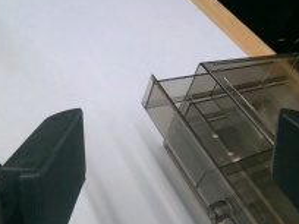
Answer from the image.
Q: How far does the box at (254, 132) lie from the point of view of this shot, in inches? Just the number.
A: 8.6
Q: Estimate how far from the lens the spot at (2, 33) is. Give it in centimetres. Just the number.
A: 37.4
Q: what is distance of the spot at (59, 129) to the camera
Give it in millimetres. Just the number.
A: 84
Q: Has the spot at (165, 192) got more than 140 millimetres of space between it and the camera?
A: Yes
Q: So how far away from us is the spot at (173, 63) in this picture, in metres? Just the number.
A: 0.420
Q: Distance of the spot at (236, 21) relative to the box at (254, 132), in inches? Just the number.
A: 17.1
